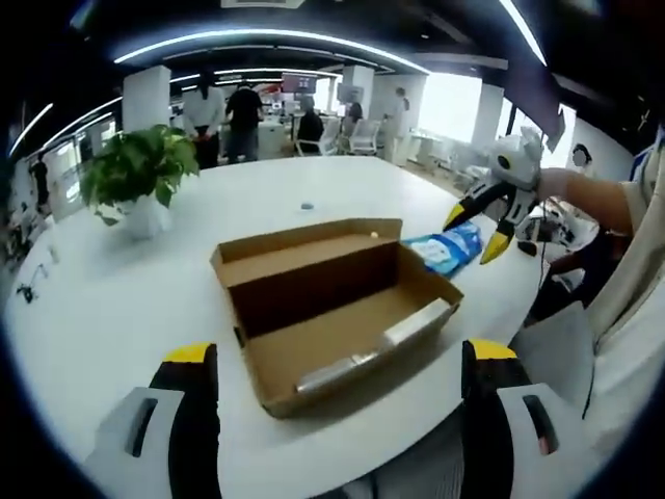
Camera distance of the spot at pixel [303, 266]? Use a full sentence. Answer: In camera coordinates, the spot at pixel [303, 266] has a depth of 29.7 centimetres.
What's the distance to the spot at pixel [272, 148] from the camera position? Use a full sentence. Answer: Looking through the camera, the spot at pixel [272, 148] is about 279.7 centimetres away.
Estimate depth: the spot at pixel [486, 143]. Use a full sentence. Answer: The estimated depth of the spot at pixel [486, 143] from the camera is 355.3 centimetres.
What distance separates the spot at pixel [254, 74] from the camera? Use a full sentence. Answer: The estimated depth of the spot at pixel [254, 74] from the camera is 446.5 centimetres.
Please determine how far apart the spot at pixel [441, 410] and the spot at pixel [270, 185] are. Use a full sentence. Answer: The distance from the spot at pixel [441, 410] to the spot at pixel [270, 185] is 79.7 centimetres.
Looking at this photo, is the spot at pixel [441, 410] farther from the camera than the spot at pixel [270, 185]? Answer: No.
